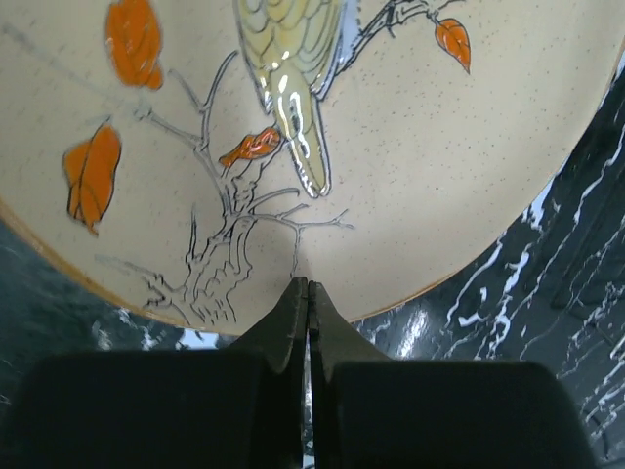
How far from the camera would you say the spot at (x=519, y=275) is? About 0.229 meters.
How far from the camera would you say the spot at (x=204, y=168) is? About 0.121 meters.
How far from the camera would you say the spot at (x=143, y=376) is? About 0.033 meters.
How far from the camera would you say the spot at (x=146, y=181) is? About 0.115 meters.
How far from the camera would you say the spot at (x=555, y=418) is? About 0.031 meters.
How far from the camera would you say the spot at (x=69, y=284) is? About 0.141 meters.
